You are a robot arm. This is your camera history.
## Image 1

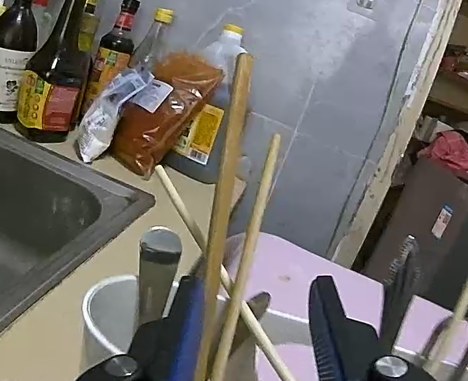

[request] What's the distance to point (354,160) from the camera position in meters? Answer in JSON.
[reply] {"answer_m": 0.705}
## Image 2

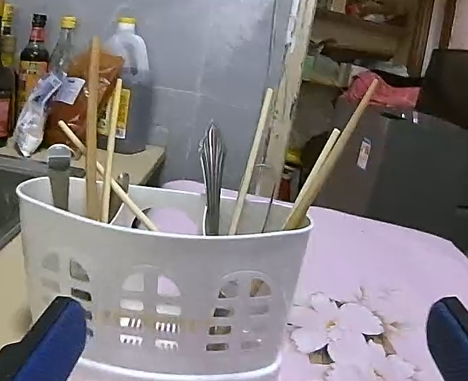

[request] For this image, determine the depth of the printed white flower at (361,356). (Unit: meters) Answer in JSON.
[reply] {"answer_m": 0.316}
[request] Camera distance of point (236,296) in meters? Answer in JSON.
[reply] {"answer_m": 0.233}
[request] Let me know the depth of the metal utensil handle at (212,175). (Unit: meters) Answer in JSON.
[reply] {"answer_m": 0.281}
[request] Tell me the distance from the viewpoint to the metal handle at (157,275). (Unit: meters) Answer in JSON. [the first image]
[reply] {"answer_m": 0.161}
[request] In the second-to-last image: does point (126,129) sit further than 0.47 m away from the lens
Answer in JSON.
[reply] {"answer": true}
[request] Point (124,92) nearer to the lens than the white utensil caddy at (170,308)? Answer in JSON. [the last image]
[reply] {"answer": false}
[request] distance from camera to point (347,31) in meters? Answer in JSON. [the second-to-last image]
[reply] {"answer_m": 0.644}
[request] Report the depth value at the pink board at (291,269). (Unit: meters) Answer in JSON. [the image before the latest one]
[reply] {"answer_m": 0.466}
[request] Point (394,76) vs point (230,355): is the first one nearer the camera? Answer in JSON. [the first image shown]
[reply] {"answer": false}
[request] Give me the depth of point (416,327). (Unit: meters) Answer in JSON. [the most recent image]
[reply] {"answer_m": 0.371}
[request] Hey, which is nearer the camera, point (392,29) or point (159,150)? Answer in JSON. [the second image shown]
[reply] {"answer": "point (159,150)"}
